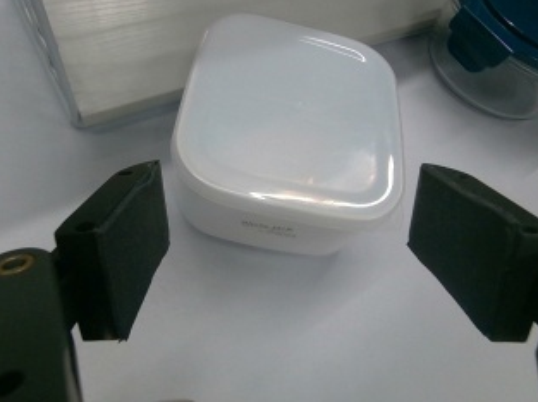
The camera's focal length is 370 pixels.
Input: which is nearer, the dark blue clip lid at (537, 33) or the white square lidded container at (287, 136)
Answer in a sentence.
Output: The nearer one is the white square lidded container.
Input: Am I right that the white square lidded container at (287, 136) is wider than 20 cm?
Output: no
